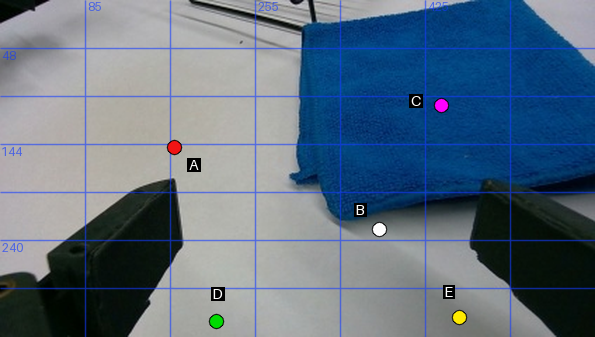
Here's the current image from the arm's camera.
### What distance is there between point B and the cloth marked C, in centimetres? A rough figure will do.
8 centimetres

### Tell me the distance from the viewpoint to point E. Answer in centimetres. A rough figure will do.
12 centimetres

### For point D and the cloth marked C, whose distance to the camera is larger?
the cloth marked C

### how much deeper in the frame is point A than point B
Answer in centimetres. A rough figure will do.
7 centimetres

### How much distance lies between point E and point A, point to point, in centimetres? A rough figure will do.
19 centimetres

